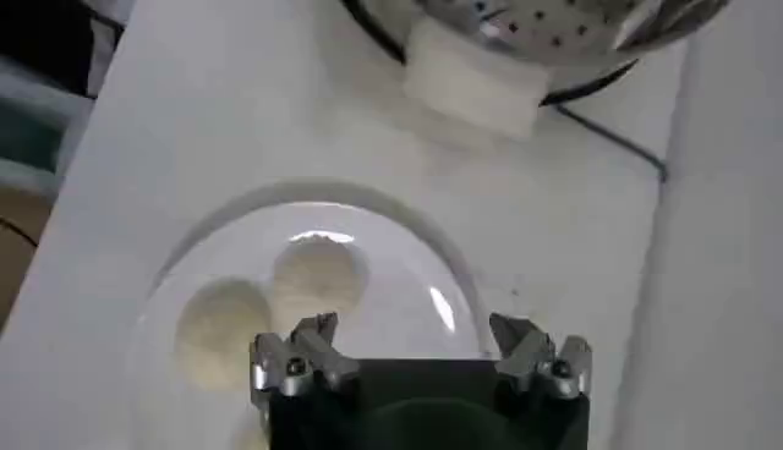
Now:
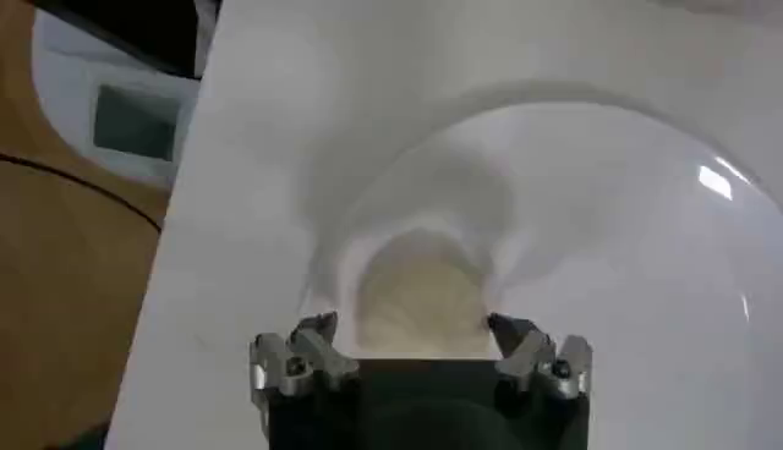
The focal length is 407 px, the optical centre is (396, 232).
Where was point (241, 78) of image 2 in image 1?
[107, 157]
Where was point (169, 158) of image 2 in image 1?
[53, 166]
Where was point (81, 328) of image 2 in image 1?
out of view
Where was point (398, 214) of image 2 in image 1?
[216, 265]
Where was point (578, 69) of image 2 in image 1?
[356, 171]
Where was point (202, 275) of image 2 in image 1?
[63, 301]
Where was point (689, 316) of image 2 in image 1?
[412, 339]
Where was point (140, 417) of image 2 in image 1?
out of view
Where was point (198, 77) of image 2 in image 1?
[92, 95]
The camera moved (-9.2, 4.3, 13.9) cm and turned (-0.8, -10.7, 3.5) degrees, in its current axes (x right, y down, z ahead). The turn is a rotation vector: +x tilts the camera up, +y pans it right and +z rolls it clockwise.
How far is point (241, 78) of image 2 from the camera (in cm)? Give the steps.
In image 1: (107, 157)
Lens distortion: small
Without the rotation = (107, 157) rotated by (0.8, 10.7, -3.5) degrees = (205, 173)
Parallax in y = 173 - 78 = 95 px
Pixels from centre = 173 - 232 = -59 px
Depth = (focal length * move down - pixels from centre * move ahead) / parallax = (407 * 4.3 - (-59) * 13.9) / 95 = (1750.1 - (-820.1)) / 95 = 2570.2 / 95 = 27.1 cm
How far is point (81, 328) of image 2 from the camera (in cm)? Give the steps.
In image 1: out of view, so can't triangulate
Estimated depth ≈ 107.2 cm
